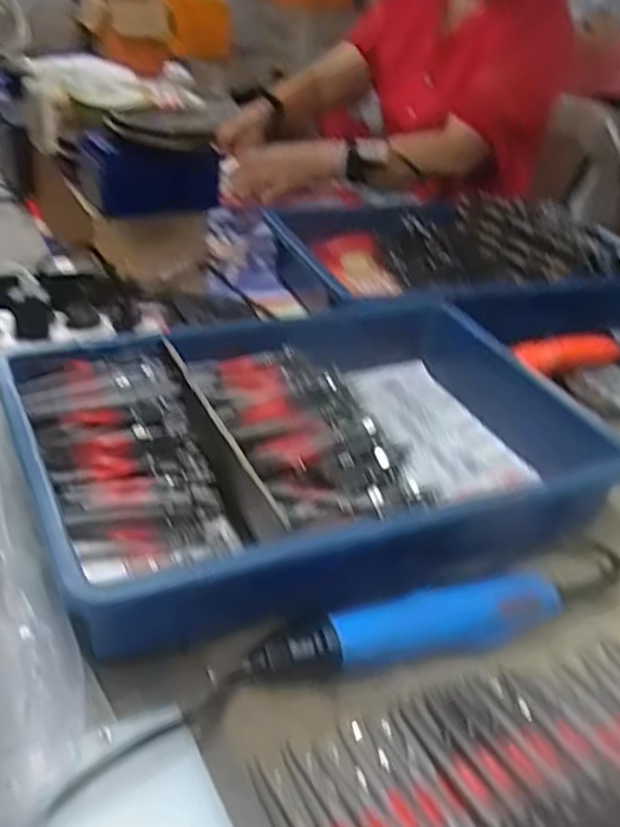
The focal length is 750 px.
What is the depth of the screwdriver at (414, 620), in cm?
48.3
